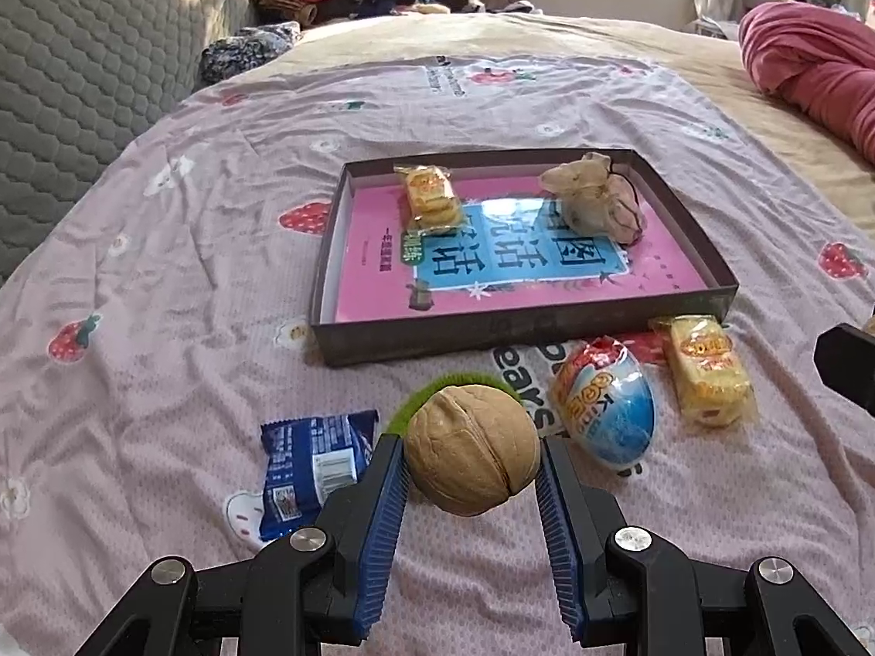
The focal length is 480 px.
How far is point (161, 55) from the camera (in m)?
0.77
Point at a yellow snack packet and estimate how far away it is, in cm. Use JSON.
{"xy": [430, 198], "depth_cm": 39.6}
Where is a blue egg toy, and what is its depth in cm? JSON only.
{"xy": [611, 402], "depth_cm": 21.9}
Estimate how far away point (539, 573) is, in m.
0.20
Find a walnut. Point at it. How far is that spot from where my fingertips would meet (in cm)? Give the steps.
Where the fingertips would meet: at (474, 449), depth ≈ 13.1 cm
Walnut: at (472, 449), depth ≈ 10.3 cm
Ahead = object depth - fingertip depth = 10.3 - 13.1 = -2.8 cm
Right of the fingertips ≈ 0.0 cm
Down from the fingertips ≈ -0.7 cm
Distance = √(ahead² + right² + down²) = √((-2.8)² + 0.0² + (-0.7)²) = 2.9 cm
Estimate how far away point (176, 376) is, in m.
0.28
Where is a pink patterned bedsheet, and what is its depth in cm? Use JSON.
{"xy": [136, 337], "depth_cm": 30.5}
